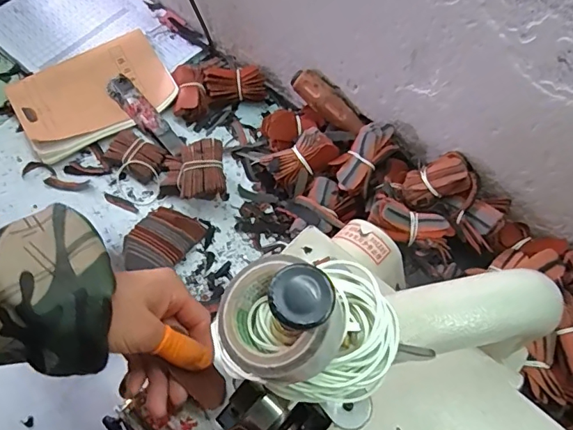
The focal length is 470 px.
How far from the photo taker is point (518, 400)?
36.6 centimetres

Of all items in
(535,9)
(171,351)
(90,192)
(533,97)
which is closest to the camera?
(171,351)

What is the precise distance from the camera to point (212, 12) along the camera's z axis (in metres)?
0.63

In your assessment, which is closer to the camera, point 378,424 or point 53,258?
point 53,258

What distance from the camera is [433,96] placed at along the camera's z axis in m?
0.48

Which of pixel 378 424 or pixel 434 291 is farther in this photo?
pixel 378 424

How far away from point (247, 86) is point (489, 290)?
1.433ft

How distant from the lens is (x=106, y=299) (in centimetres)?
28.1

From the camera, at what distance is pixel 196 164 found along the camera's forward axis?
1.802 feet

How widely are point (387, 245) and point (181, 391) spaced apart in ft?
0.69

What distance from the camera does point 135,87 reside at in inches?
24.77

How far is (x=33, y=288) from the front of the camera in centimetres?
27.9

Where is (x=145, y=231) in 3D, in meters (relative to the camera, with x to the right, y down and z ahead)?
(-0.168, 0.019, 0.557)

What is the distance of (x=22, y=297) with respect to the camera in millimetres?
275

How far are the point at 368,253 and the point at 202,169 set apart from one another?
22.8cm

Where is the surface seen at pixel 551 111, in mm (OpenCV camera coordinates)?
(220, -86, 404)

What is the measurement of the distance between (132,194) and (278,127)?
20.2 cm

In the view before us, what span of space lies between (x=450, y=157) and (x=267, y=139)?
0.779 ft

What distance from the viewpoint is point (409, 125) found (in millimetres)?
538

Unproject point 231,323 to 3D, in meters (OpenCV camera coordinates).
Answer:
(-0.022, 0.043, 0.190)

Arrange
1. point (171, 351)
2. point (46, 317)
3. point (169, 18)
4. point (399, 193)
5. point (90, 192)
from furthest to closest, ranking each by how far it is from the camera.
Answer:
point (169, 18), point (90, 192), point (399, 193), point (171, 351), point (46, 317)

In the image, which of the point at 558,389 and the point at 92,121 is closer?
the point at 558,389

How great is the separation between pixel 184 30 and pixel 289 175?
0.30 meters
